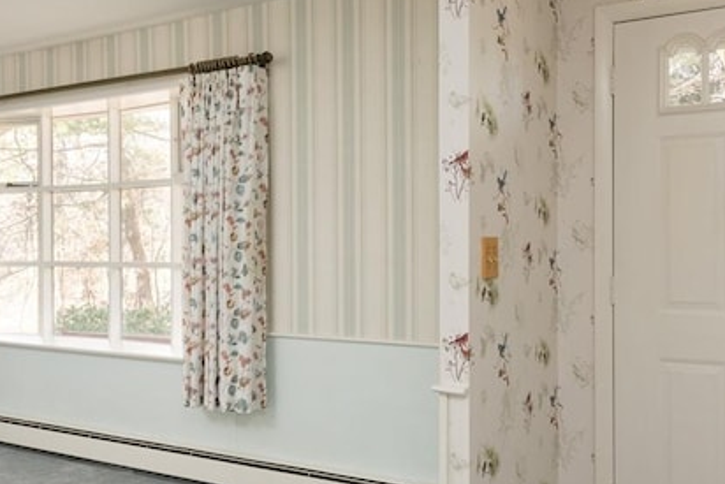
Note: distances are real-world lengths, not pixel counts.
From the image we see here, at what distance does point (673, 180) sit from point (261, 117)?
188cm

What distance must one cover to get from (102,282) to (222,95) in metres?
1.44

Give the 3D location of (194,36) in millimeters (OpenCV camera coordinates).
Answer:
(-850, -1047, 3771)

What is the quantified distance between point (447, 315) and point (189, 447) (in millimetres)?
2178

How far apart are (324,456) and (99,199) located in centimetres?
204

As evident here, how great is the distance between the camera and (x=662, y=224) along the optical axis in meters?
2.53

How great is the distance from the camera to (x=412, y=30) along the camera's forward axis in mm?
3154

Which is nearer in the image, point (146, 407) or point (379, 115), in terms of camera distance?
point (379, 115)

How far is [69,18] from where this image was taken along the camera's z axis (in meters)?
3.81

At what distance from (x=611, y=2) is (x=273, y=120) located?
1.64 m

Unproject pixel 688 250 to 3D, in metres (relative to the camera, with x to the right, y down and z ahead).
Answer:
(1.15, 0.03, 2.49)

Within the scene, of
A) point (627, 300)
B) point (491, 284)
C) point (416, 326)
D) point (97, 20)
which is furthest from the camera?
point (97, 20)

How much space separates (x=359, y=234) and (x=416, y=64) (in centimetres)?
79

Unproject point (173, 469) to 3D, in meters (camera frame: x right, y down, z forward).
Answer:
(-0.96, 1.16, 3.75)

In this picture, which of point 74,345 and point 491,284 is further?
point 74,345

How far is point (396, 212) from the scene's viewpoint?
126 inches

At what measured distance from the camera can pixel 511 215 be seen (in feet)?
7.59

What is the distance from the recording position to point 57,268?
4426 millimetres

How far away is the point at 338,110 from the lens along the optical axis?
335 cm

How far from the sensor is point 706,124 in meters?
2.45

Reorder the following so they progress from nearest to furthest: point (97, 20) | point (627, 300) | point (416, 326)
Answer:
1. point (627, 300)
2. point (416, 326)
3. point (97, 20)

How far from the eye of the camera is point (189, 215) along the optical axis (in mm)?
3643

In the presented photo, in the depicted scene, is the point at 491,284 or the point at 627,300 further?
the point at 627,300
